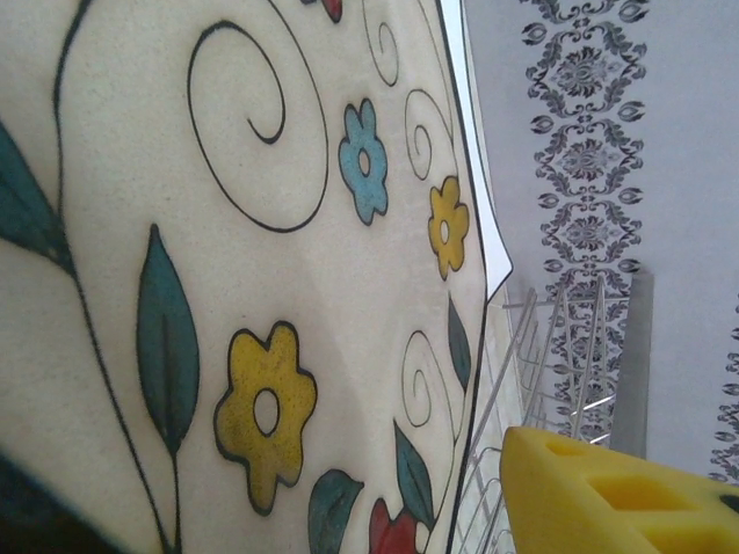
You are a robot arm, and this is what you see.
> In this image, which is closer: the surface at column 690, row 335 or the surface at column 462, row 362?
the surface at column 462, row 362
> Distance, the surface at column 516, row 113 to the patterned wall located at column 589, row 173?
~2.7 in
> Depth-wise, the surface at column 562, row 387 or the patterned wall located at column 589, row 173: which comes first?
the patterned wall located at column 589, row 173
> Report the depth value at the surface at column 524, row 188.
~14.1 in
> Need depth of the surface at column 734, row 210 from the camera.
~12.0 in
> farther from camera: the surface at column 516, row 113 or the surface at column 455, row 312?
the surface at column 516, row 113
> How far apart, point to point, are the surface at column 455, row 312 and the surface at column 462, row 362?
~0.9 in
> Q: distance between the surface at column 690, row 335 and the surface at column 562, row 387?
~5.0 in
